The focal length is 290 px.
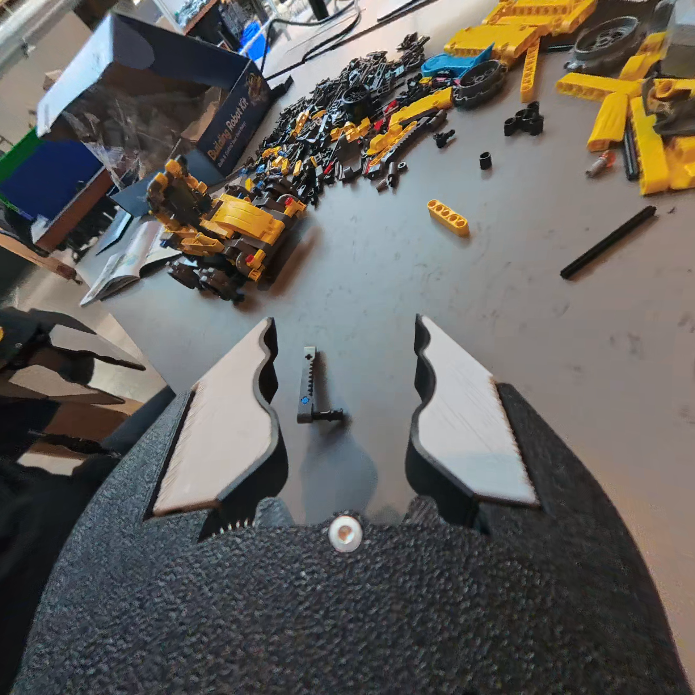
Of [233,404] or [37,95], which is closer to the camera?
[233,404]

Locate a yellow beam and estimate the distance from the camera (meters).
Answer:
[448,218], 0.187 meters

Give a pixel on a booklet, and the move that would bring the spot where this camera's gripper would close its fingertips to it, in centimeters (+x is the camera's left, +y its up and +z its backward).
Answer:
[124,259], offset (36.4, 12.9, -32.3)

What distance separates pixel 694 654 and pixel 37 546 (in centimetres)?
37.4

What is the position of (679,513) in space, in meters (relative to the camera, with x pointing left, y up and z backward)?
(-0.105, -0.052, -0.092)

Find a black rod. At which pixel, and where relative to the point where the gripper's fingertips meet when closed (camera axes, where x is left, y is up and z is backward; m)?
(607, 242), offset (-0.121, 0.035, 0.017)

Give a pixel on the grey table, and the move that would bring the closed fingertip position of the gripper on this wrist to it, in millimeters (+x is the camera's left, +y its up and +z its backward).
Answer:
(489, 357), offset (-70, -19, 10)

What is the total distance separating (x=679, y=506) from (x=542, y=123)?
21.9 centimetres

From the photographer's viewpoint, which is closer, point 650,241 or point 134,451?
point 134,451

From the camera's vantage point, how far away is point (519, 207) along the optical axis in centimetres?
17.4

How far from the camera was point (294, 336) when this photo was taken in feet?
0.72

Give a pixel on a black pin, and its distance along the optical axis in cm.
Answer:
(331, 415), 16.1 cm

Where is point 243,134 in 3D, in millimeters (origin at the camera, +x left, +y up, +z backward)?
(175, 359, -491)

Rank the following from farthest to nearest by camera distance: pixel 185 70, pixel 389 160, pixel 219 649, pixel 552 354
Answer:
pixel 185 70
pixel 389 160
pixel 552 354
pixel 219 649

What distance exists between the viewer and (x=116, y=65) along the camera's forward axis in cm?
35.7

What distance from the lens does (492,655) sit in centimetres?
3.9

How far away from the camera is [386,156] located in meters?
0.26

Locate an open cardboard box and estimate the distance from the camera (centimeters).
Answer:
(150,97), 50.5 centimeters

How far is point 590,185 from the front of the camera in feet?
0.52

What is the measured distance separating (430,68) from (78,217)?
0.89 meters

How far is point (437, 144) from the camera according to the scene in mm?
236

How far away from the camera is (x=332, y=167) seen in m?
0.31

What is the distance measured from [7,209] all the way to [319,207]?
5.546 ft
